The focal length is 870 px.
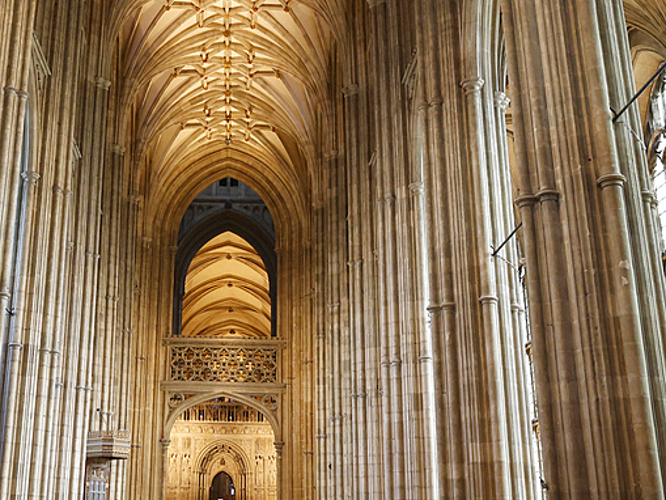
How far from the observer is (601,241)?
390 inches

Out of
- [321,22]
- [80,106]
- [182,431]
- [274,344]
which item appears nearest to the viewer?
[80,106]

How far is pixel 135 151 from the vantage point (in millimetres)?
36373

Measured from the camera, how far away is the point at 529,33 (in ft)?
36.4

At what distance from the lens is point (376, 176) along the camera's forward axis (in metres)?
23.8

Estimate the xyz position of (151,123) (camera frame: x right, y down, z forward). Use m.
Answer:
(-7.99, -5.54, 37.29)

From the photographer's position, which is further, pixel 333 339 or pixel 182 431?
pixel 182 431

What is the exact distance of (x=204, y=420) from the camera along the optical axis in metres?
48.6

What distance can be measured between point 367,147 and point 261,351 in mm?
16131

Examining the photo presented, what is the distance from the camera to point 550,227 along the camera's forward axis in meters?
10.4

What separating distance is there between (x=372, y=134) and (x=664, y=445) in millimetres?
16865

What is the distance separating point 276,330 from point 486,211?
93.7 feet

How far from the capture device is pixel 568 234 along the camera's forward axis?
1025 cm

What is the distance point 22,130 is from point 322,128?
19352 millimetres

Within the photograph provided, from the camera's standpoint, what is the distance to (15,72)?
52.2 ft

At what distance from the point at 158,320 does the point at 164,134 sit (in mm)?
8775

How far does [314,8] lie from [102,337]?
1358 cm

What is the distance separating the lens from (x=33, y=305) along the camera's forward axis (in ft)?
62.1

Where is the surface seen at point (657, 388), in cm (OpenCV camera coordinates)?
(322, 137, 935)

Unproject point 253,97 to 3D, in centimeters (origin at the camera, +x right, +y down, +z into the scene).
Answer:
(-359, -686, 3861)

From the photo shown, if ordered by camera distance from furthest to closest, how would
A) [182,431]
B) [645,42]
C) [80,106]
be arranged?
1. [182,431]
2. [80,106]
3. [645,42]

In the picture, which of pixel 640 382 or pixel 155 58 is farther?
pixel 155 58
